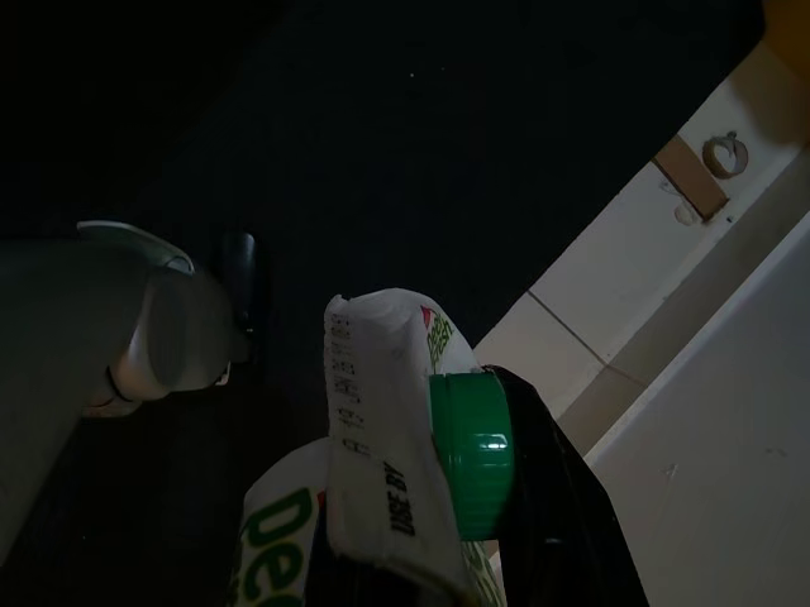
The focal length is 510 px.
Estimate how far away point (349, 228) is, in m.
0.632
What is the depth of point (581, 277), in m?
0.696
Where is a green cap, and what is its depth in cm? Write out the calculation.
Pixel: (472, 450)
Edges: (467, 373), (482, 540)
Size in the image = √((482 − 467)² + (540 − 373)²) = 168 px
Real size ≈ 2.3 cm
Depth = focal length × real size / size in the image = 510 × 2.3 / 168 = 7.0 cm
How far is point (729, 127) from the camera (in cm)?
69.4
